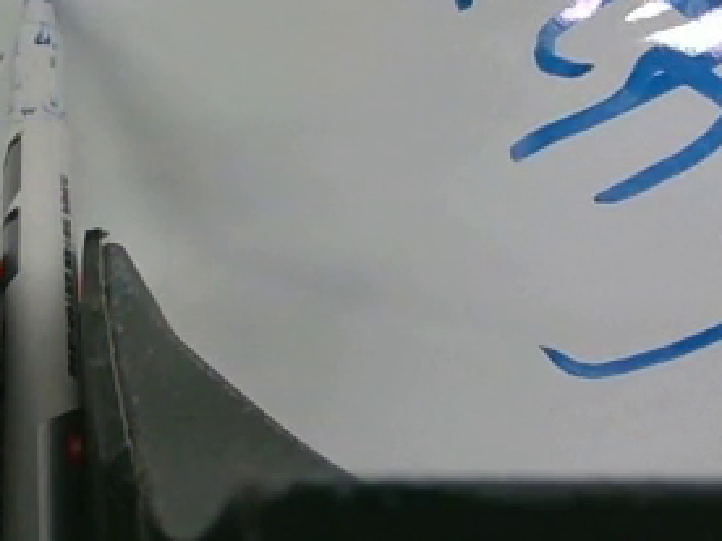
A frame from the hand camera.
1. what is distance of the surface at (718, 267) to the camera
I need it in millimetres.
The distance between the lens and the surface at (718, 267) is 191mm.
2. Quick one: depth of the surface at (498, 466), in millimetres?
From the viewpoint of this photo, the surface at (498, 466) is 211mm away.
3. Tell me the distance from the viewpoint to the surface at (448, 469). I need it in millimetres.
The camera's distance to the surface at (448, 469) comes out to 212mm.
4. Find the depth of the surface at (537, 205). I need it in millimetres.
Measured from the camera, the surface at (537, 205) is 187mm away.
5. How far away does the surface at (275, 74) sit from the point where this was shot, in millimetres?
The estimated depth of the surface at (275, 74) from the camera is 178mm.
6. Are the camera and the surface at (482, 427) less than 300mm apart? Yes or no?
Yes
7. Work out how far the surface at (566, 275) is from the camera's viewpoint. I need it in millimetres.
The surface at (566, 275) appears at a camera distance of 193mm.
